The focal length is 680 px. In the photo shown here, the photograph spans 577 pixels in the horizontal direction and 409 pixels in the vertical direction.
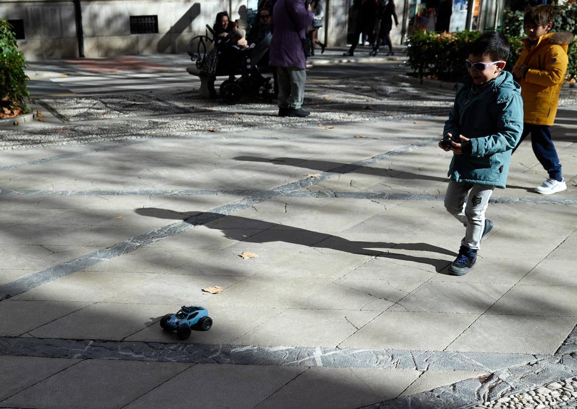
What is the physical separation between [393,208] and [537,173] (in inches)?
81.6

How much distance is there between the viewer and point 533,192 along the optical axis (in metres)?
6.43

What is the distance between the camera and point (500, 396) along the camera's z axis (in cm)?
320

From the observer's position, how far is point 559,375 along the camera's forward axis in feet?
11.1

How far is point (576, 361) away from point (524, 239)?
185 cm

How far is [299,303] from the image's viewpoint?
411 centimetres

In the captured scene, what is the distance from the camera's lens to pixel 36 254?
4.85 meters

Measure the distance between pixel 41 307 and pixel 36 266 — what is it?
68 cm

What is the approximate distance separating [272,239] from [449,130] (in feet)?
5.17

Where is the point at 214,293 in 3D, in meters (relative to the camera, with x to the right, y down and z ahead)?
(-0.46, 0.56, 4.25)

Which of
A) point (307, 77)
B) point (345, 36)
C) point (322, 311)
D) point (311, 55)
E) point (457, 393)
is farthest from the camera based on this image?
point (345, 36)

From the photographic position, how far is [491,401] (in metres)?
3.17

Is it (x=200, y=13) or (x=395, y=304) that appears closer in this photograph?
(x=395, y=304)

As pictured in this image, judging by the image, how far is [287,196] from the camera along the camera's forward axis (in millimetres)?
6309

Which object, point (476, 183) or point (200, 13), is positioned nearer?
point (476, 183)

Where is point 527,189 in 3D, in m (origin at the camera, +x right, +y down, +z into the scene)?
(2.30, -0.15, 6.54)

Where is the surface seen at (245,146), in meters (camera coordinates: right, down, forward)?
(-0.52, -0.71, 8.35)

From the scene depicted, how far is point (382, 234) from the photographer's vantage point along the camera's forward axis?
5312 mm

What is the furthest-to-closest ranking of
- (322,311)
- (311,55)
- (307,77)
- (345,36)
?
(345,36)
(311,55)
(307,77)
(322,311)

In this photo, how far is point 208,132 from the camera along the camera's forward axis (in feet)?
30.3

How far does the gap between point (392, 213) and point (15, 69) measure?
21.0 ft

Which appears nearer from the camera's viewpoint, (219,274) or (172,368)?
(172,368)

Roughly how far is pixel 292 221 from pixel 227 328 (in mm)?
1937
